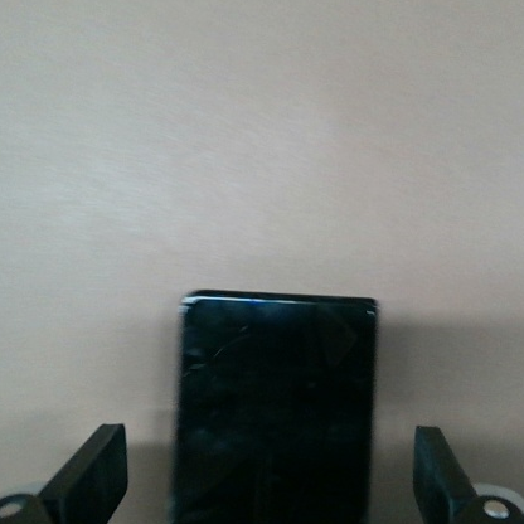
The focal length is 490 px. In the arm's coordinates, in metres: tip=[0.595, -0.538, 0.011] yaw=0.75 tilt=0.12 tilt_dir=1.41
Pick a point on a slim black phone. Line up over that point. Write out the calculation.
Slim black phone: pixel (272, 425)
Where the gripper would land: (271, 436)
Gap right in the picture ≈ 0.000 m
Gap up in the picture ≈ 0.004 m
Picture right, in the arm's axes = (cos(yaw), sin(yaw)) = (cos(0.75), sin(0.75)) = (0.732, 0.682)
Picture up, in the arm's axes = (-sin(yaw), cos(yaw)) = (-0.682, 0.732)
Move = gap right · picture right + gap up · picture up = 0.000 · (0.732, 0.682) + 0.004 · (-0.682, 0.732) = (-0.003, 0.003) m
Target = tip + move = (0.595, -0.538) + (-0.003, 0.003) = (0.592, -0.535) m
Length of the move = √((-0.003)² + 0.003²) = 0.004 m
Already lined up (within 0.02 m)? 0.004 < 0.02, so yes
